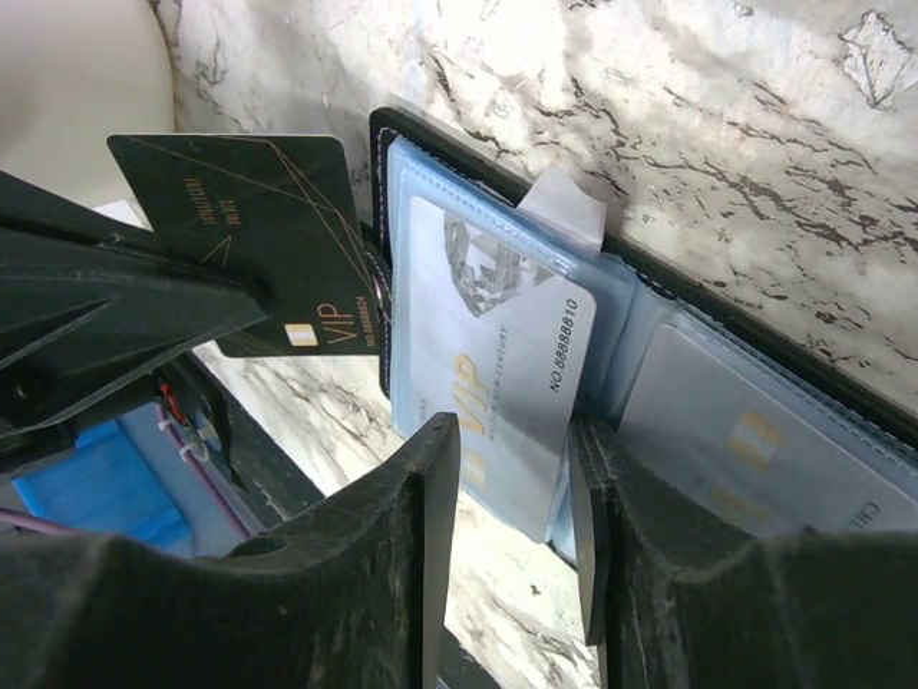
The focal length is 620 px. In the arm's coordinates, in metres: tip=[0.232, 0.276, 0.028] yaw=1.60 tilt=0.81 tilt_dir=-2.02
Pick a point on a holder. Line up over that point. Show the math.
Holder: pixel (630, 322)
Going straight down, the gripper lands at: (523, 420)
Offset right in the image ≈ 0.025 m
Offset up in the image ≈ 0.034 m
Image right, in the arm's axes = (cos(yaw), sin(yaw)) = (cos(1.60), sin(1.60)) = (-0.029, 1.000)
Image up, in the arm's axes = (-sin(yaw), cos(yaw)) = (-1.000, -0.029)
Move = offset right · image right + offset up · image up = 0.025 · (-0.029, 1.000) + 0.034 · (-1.000, -0.029) = (-0.035, 0.024) m
New position = tip + move = (0.232, 0.276) + (-0.035, 0.024) = (0.197, 0.300) m
Distance to move = √((-0.035)² + 0.024²) = 0.042 m
Lined up before moving (within 0.02 m)? 0.042 ≥ 0.02, so no
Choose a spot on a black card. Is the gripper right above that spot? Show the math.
Black card: pixel (268, 238)
Going straight down, the gripper lands at: (523, 420)
Offset right in the image ≈ -0.078 m
Offset up in the image ≈ 0.031 m
Image right, in the arm's axes = (cos(yaw), sin(yaw)) = (cos(1.60), sin(1.60)) = (-0.029, 1.000)
Image up, in the arm's axes = (-sin(yaw), cos(yaw)) = (-1.000, -0.029)
Move = offset right · image right + offset up · image up = -0.078 · (-0.029, 1.000) + 0.031 · (-1.000, -0.029) = (-0.029, -0.079) m
New position = tip + move = (0.232, 0.276) + (-0.029, -0.079) = (0.203, 0.197) m
Distance to move = √((-0.029)² + (-0.079)²) = 0.084 m
Lined up (within 0.02 m)? 0.084 ≥ 0.02, so no
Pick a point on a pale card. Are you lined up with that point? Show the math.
Pale card: pixel (491, 346)
Going straight down, the gripper lands at: (523, 420)
Offset right in the image ≈ -0.009 m
Offset up in the image ≈ 0.018 m
Image right, in the arm's axes = (cos(yaw), sin(yaw)) = (cos(1.60), sin(1.60)) = (-0.029, 1.000)
Image up, in the arm's axes = (-sin(yaw), cos(yaw)) = (-1.000, -0.029)
Move = offset right · image right + offset up · image up = -0.009 · (-0.029, 1.000) + 0.018 · (-1.000, -0.029) = (-0.018, -0.010) m
New position = tip + move = (0.232, 0.276) + (-0.018, -0.010) = (0.214, 0.266) m
Distance to move = √((-0.018)² + (-0.010)²) = 0.021 m
Lined up (within 0.02 m)? 0.021 ≥ 0.02, so no
